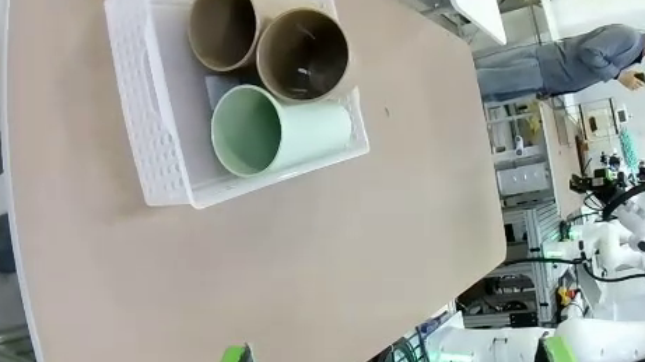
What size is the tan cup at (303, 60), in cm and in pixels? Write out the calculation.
Real span ≈ 9.1 cm
Edge pixels: (303, 9), (303, 101)
Span in the image = 101 - 9 = 92 px
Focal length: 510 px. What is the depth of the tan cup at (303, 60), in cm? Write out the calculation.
Depth = focal length · real span / span in the image = 510 · 9.1 / 92 = 50.4 cm
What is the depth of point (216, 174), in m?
0.505
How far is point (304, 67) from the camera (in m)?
0.504
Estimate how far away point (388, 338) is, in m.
0.874
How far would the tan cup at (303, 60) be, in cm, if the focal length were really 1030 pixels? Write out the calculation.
Depth = focal length · real span / span in the image = 1030 · 9.1 / 92 = 101.9 cm
